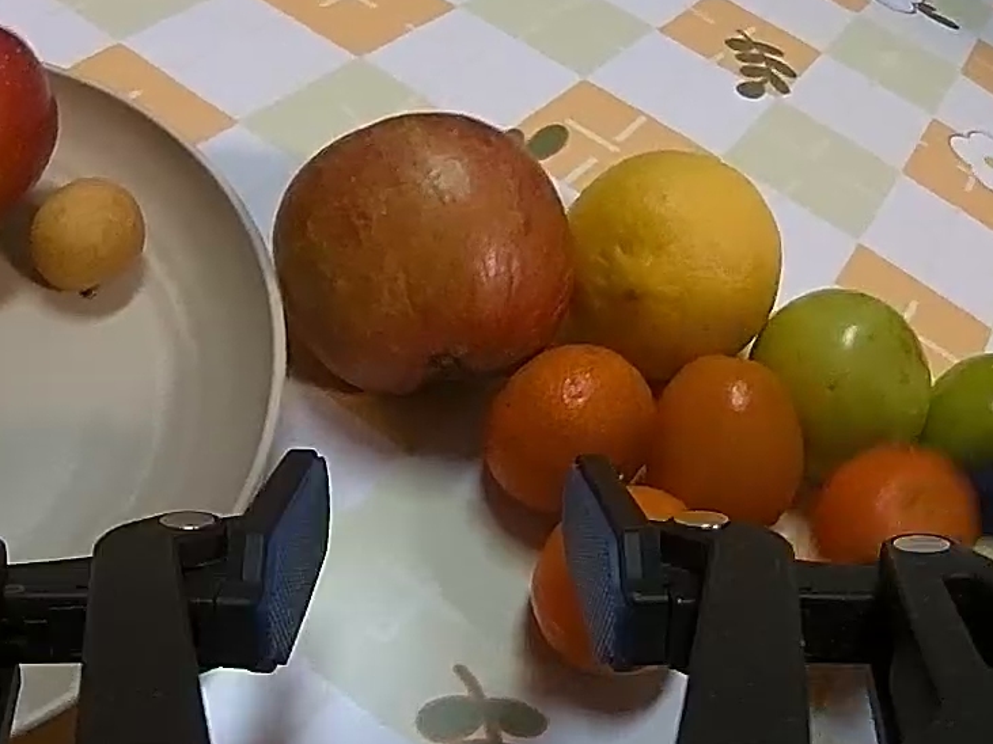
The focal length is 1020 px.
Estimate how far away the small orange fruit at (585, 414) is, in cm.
21.4
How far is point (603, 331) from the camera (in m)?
0.231
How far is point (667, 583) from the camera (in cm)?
10.9
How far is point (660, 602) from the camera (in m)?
0.107
